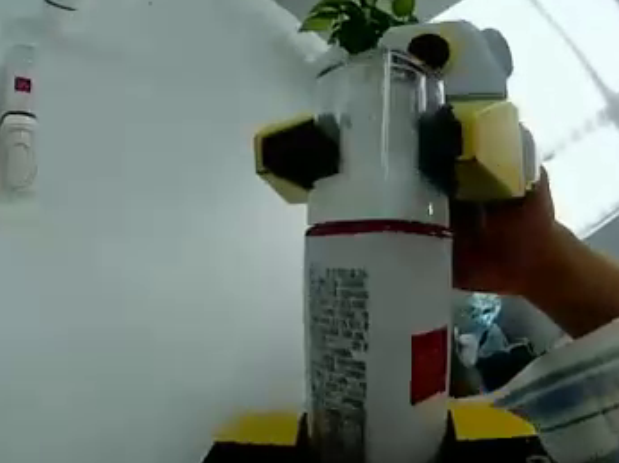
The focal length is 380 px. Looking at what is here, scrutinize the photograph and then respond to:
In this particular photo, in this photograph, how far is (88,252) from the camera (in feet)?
0.740

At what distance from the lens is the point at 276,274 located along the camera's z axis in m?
0.383

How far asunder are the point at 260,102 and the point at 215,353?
0.454m

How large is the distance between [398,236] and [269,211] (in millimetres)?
370

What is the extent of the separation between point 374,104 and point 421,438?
77 millimetres

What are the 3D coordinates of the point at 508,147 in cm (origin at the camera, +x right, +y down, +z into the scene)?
(4.6, -2.0, 7.8)

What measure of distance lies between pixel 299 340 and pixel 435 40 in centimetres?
28.0

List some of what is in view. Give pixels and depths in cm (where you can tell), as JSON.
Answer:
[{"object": "clear cap", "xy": [381, 120]}, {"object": "white spray bottle", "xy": [373, 353], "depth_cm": 7.5}, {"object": "white table", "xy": [50, 353]}, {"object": "green potted plant", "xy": [360, 13], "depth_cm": 89.3}]

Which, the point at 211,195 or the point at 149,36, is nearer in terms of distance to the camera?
the point at 211,195

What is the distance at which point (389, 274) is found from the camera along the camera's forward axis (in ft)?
0.247

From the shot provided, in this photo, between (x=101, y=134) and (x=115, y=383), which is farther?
(x=101, y=134)

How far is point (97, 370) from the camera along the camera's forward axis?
18.6cm

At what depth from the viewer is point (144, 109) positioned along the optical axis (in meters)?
0.351

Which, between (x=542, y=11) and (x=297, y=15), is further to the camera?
(x=297, y=15)

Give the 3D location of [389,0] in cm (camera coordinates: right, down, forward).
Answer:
(22.6, -73.6, 102.3)

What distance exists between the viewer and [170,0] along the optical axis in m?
0.539

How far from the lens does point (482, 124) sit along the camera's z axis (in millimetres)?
65

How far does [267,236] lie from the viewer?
408mm
